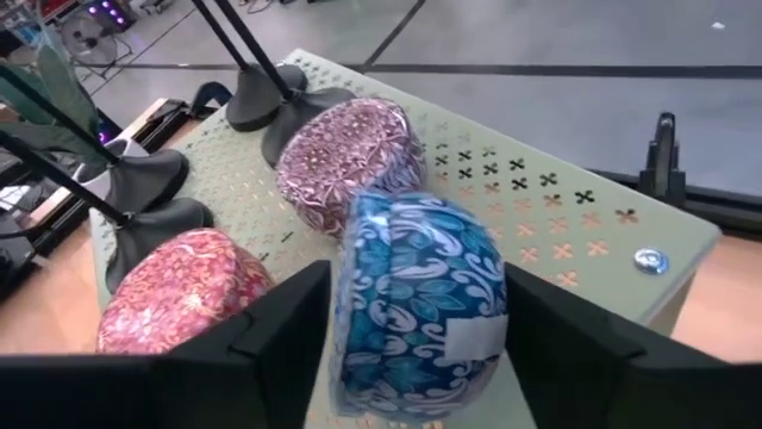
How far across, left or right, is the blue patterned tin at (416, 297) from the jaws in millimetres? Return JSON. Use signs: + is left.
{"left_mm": 3}
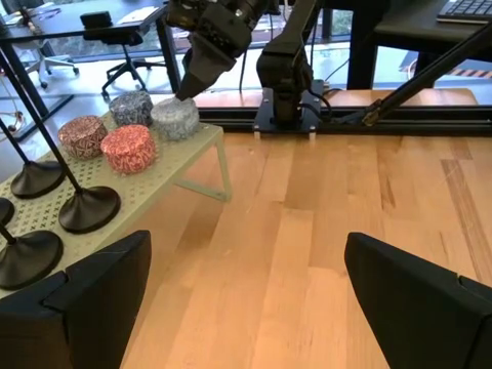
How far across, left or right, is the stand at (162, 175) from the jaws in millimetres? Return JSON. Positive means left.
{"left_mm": 77}
